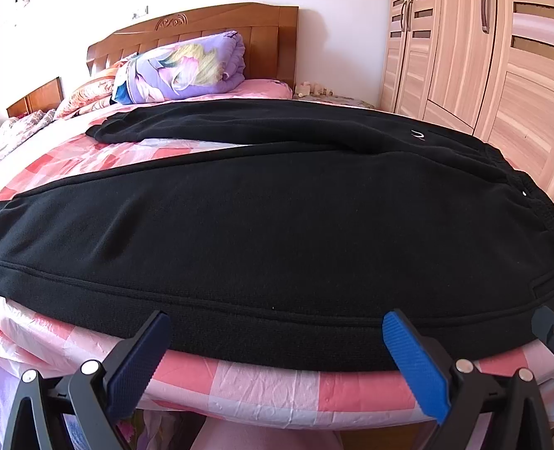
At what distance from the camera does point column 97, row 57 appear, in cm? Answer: 147.7
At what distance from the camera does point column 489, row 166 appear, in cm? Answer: 29.0
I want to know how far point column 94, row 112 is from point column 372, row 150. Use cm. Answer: 162.4
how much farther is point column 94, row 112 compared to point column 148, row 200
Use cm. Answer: 93.0
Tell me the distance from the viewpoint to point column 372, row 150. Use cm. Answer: 30.5
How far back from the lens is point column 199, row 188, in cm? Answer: 25.4
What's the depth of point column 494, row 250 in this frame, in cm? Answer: 18.4
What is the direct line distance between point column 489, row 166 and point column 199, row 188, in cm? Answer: 41.6
